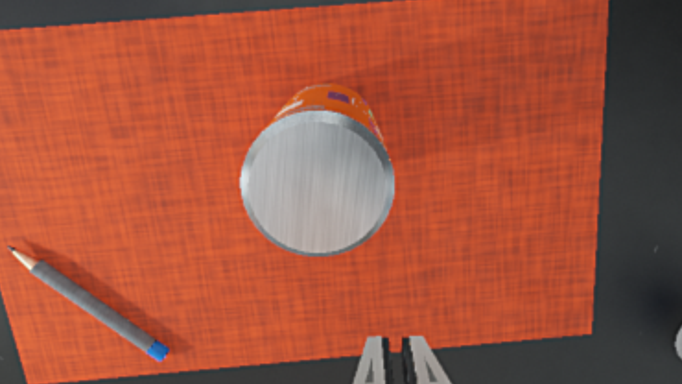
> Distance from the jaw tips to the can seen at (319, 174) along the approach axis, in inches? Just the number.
2.4
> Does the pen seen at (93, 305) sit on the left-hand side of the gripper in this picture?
Yes.
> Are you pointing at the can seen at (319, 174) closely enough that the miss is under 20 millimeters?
No.
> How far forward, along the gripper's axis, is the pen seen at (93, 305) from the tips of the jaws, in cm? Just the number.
16.7
